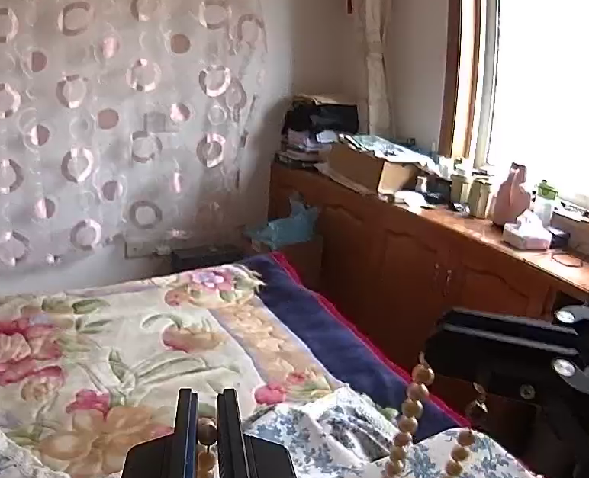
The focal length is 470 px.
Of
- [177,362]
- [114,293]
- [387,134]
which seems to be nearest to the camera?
[177,362]

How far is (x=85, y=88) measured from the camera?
1766 millimetres

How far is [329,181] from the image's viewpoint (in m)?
2.054

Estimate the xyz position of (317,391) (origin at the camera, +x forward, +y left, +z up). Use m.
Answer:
(1.004, -0.058, -0.335)

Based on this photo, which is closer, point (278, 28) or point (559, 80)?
point (559, 80)

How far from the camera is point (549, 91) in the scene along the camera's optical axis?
1.688m

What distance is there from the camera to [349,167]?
1.967 meters

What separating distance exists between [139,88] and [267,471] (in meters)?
2.054

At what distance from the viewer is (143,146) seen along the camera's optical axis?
199.2 cm

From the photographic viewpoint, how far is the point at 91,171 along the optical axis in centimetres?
189.4

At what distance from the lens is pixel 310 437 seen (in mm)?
741

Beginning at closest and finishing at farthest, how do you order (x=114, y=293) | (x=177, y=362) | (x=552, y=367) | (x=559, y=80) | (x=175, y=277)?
1. (x=552, y=367)
2. (x=177, y=362)
3. (x=114, y=293)
4. (x=175, y=277)
5. (x=559, y=80)

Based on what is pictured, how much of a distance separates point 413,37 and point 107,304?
1788 mm

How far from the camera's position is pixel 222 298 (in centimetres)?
137.9

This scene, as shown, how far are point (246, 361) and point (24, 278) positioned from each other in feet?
4.351

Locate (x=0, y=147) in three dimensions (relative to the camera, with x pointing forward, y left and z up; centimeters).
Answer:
(162.8, 118.0, 40.9)

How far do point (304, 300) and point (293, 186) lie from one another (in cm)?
95.5

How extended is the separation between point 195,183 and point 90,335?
3.872 feet

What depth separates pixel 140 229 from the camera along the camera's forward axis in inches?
82.67

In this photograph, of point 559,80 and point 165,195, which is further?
point 165,195

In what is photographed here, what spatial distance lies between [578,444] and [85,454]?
2.660ft

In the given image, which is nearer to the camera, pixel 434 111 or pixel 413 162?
pixel 413 162

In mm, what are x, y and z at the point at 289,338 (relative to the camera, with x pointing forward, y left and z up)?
(1216, 10, -261)
